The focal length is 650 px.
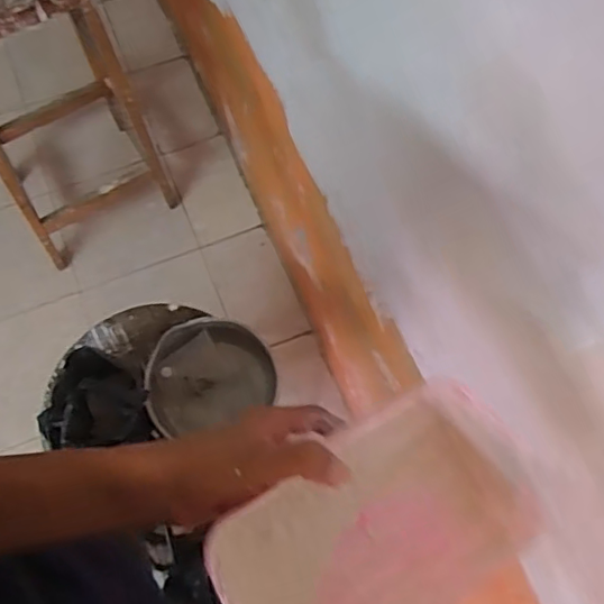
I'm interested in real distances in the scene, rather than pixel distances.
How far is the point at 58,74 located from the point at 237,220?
2.203 feet

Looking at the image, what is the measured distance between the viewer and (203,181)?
1677 mm

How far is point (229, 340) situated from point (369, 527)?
530mm

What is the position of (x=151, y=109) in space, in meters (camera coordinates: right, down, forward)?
(-0.419, -0.533, 1.767)

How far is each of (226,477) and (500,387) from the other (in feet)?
0.948

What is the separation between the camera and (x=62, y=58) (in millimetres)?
1721

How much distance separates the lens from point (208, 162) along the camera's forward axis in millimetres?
1712

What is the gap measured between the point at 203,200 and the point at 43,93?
0.578 metres

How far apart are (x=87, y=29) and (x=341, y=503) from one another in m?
1.218

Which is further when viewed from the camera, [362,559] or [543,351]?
[543,351]

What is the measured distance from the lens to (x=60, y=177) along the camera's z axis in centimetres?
170.7

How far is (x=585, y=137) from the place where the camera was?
375 millimetres

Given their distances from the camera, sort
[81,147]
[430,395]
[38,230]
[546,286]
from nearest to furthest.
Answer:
[430,395] → [546,286] → [38,230] → [81,147]

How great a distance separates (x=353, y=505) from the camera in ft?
1.441

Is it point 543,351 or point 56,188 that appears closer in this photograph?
point 543,351

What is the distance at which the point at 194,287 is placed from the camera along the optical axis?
155.6cm

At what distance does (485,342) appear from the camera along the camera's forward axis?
1.898ft

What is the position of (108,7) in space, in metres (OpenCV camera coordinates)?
(-0.581, -0.882, 1.895)

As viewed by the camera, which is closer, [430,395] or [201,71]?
[430,395]

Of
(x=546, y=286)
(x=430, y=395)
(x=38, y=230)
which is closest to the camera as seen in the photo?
(x=430, y=395)

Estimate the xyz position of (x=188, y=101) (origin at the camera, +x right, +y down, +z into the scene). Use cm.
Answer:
(-31.8, -55.8, 178.2)

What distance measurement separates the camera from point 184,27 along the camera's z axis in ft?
5.924

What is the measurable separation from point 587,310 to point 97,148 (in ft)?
4.907
